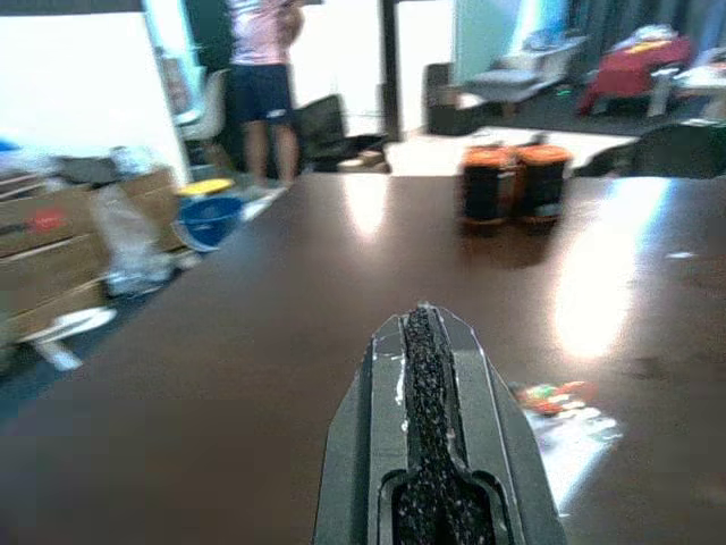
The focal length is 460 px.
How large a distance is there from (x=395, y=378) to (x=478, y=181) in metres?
0.520

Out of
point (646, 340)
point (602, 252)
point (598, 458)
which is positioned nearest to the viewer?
point (598, 458)

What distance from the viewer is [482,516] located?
63 mm

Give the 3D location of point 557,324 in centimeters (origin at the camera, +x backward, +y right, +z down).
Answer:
(-40.3, 17.0, 4.5)

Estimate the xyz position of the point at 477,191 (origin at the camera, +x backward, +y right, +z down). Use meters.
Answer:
(-0.574, 0.141, -0.100)

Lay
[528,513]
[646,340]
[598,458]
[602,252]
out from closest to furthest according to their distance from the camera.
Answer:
[528,513], [598,458], [646,340], [602,252]

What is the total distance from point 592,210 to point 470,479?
2.013ft

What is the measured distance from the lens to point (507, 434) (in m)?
0.071

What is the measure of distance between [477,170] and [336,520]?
54.3cm

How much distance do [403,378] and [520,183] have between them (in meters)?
0.539

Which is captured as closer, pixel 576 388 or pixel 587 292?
pixel 576 388

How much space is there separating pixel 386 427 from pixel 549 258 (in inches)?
18.80

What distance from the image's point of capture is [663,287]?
17.20 inches

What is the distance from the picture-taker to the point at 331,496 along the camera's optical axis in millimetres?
64

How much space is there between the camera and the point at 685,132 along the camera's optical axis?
88.8 cm

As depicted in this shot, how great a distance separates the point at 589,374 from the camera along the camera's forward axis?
1.128ft

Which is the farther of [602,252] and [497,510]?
[602,252]

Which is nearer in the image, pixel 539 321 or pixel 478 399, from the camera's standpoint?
pixel 478 399

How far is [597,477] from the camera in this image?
0.897 feet

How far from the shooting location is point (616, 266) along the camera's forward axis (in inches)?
18.83

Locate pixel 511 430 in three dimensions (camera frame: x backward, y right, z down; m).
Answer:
(-0.072, 0.023, 0.025)

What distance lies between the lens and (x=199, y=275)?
53.8 centimetres
